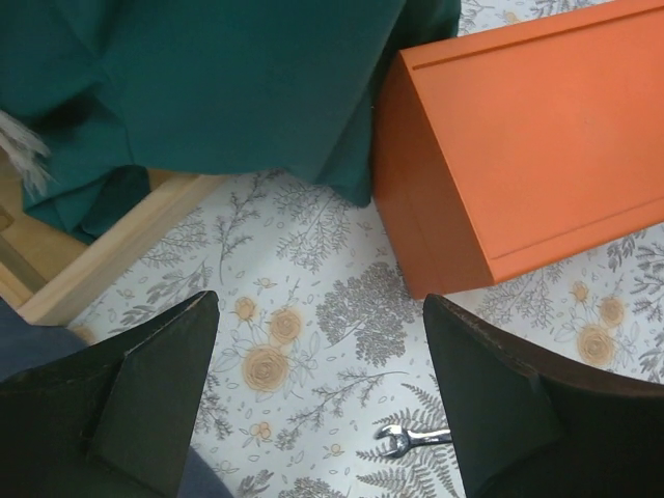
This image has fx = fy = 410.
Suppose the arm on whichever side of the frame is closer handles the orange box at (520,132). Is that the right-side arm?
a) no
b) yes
b
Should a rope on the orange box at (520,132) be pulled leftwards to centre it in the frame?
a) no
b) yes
b
